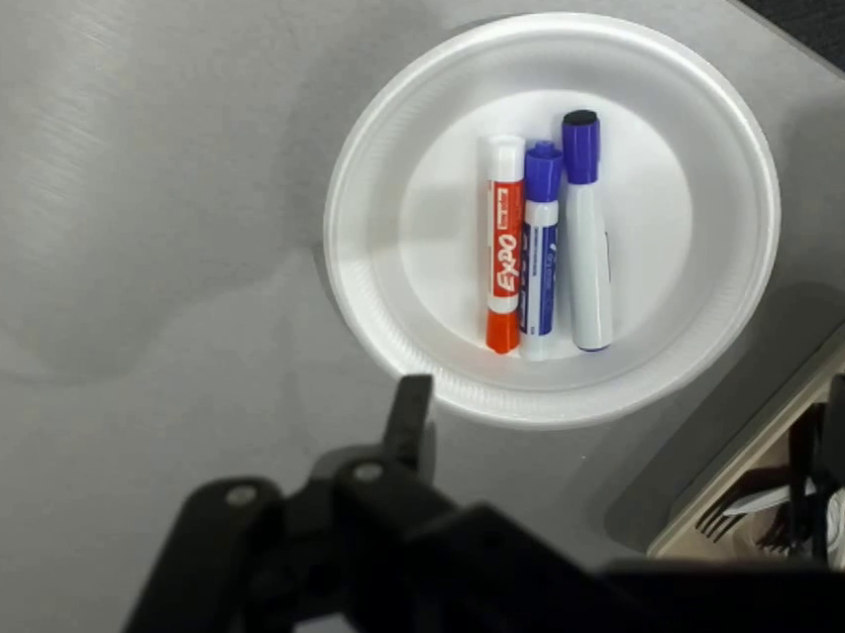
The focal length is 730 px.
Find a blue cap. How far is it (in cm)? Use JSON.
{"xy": [582, 151], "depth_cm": 34.4}
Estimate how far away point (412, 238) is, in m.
0.378
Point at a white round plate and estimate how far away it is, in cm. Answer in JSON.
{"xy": [525, 68], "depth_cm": 33.6}
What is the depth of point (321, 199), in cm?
37.4
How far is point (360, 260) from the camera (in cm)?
36.4
